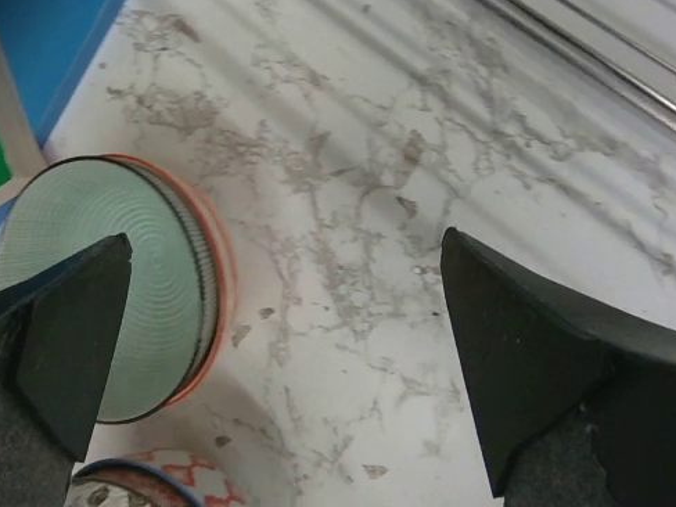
> Robot, how far are your fingertips from the green bowl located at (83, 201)? Report lengths in centimeters. Just the number.
13.8
